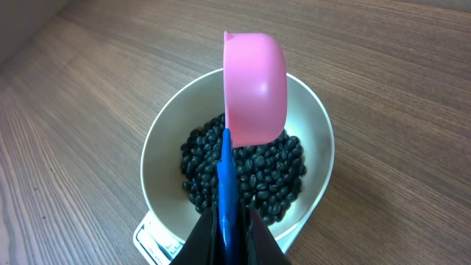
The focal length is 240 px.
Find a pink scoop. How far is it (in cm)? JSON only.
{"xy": [255, 81], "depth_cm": 12.4}
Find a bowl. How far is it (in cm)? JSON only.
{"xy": [195, 105], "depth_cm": 25.9}
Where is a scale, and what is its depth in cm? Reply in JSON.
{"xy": [159, 246], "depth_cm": 26.9}
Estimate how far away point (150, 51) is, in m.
0.458
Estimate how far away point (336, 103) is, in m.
0.295
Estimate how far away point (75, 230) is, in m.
0.334
